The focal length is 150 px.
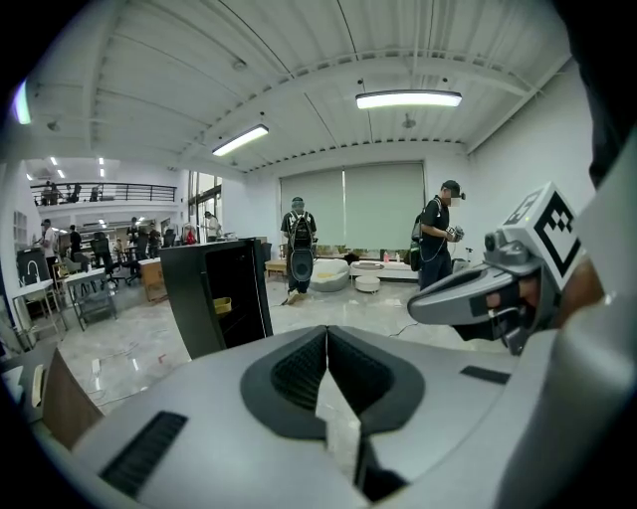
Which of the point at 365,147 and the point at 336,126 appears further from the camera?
the point at 365,147

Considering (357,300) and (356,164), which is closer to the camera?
(357,300)

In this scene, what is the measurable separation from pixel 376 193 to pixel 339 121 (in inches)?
65.39

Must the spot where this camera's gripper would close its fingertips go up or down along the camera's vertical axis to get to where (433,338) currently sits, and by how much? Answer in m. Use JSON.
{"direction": "down", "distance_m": 0.841}

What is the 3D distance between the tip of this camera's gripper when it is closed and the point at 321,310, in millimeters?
2082

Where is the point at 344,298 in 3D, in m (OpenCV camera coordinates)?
(0.388, 0.733, 2.402)

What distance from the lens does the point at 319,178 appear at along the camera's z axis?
346.5cm

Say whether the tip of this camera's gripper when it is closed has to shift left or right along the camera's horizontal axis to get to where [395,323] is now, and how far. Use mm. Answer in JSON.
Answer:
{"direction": "right", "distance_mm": 896}

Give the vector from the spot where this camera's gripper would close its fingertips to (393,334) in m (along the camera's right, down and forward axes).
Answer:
(0.781, 0.825, 1.328)

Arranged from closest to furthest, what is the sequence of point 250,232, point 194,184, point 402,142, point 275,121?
point 275,121
point 402,142
point 250,232
point 194,184

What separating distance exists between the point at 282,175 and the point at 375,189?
7.874ft

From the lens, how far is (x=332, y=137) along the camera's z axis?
252.0cm

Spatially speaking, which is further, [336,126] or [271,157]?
[271,157]

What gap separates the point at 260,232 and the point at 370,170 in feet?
10.63

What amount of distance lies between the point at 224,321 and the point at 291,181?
381.3 cm

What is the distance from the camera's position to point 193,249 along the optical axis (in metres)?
0.50

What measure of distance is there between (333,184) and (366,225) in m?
1.25

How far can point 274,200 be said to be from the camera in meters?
3.74

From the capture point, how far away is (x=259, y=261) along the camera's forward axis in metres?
0.88

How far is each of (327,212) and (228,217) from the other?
326.5 cm

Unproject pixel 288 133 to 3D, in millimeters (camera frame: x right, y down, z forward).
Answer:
(-607, -2219, 2294)

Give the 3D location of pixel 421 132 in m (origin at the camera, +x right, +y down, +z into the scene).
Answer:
(1.879, -2.290, 2.048)

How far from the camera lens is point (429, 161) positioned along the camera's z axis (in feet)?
7.90

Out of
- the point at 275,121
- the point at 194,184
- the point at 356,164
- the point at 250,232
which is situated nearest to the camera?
the point at 275,121

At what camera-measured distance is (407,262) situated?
2.91 m

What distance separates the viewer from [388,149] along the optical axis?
8.623 feet

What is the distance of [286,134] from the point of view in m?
2.32
